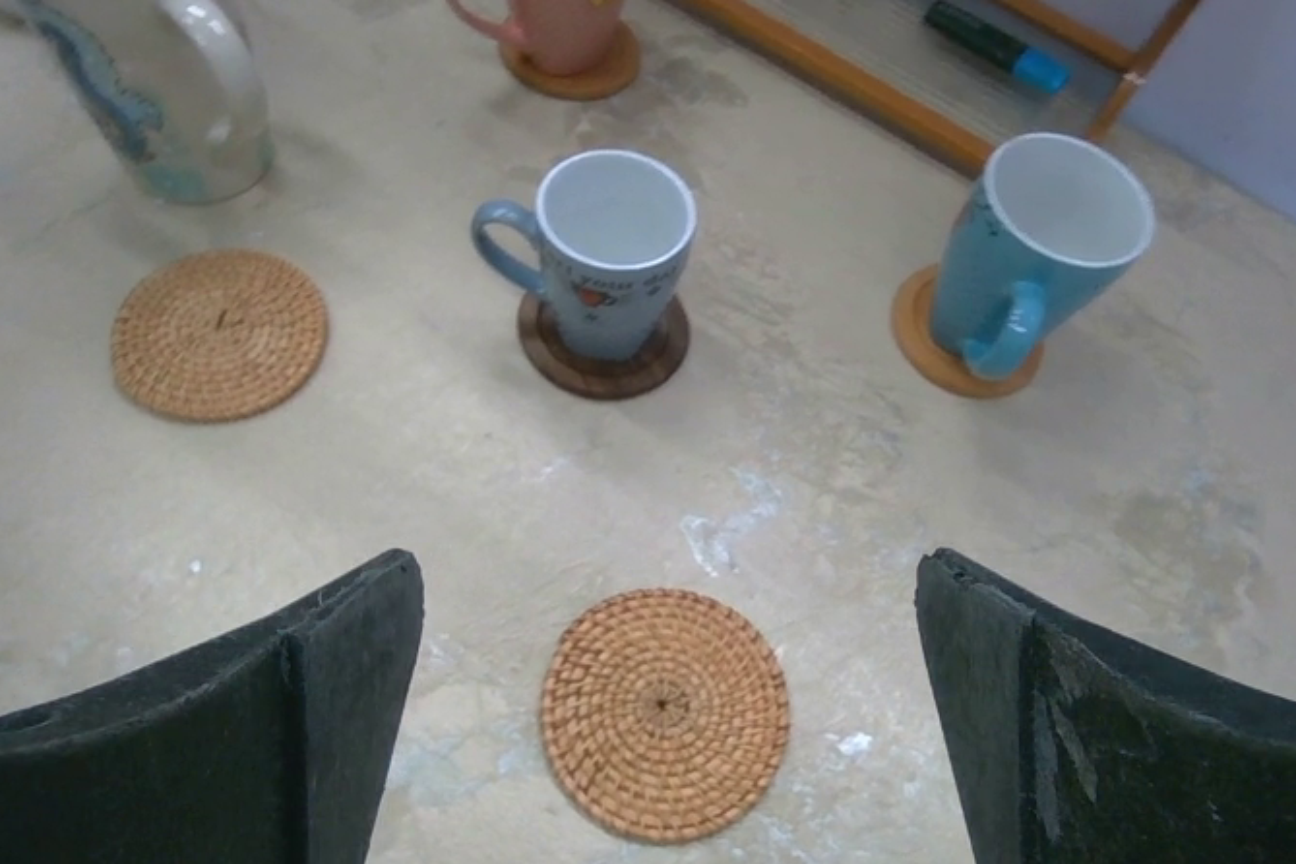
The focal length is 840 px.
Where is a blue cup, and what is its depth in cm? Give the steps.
Location: (1002, 272)
Endpoints: (971, 194), (1083, 306)
Size in the image = √((1083 − 971)² + (306 − 194)²) = 158 px
True size ≈ 7.4 cm
Distance = focal length × true size ÷ size in the image = 840 × 7.4 ÷ 158 = 39.3 cm
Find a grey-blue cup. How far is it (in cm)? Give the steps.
Location: (609, 231)
Endpoints: (545, 180), (666, 306)
Size in the image = √((666 − 545)² + (306 − 180)²) = 175 px
True size ≈ 7.5 cm
Distance = focal length × true size ÷ size in the image = 840 × 7.5 ÷ 175 = 36.0 cm
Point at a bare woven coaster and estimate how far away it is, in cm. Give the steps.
Location: (665, 688)
Endpoints: (665, 589), (665, 841)
Size in the image = 841 − 589 = 252 px
True size ≈ 10.5 cm
Distance = focal length × true size ÷ size in the image = 840 × 10.5 ÷ 252 = 35.0 cm
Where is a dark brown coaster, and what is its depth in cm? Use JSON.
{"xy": [597, 378], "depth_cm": 42.4}
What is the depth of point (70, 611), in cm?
34.3
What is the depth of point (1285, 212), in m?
0.603
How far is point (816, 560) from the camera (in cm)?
40.6
